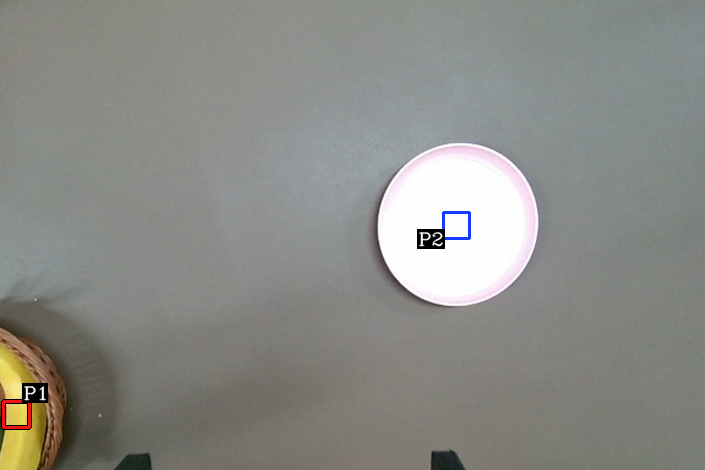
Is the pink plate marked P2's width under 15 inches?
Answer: yes
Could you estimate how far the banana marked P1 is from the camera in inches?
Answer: 21.5 inches
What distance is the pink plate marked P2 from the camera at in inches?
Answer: 23.4 inches
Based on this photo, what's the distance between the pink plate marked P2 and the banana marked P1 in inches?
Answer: 22.6 inches
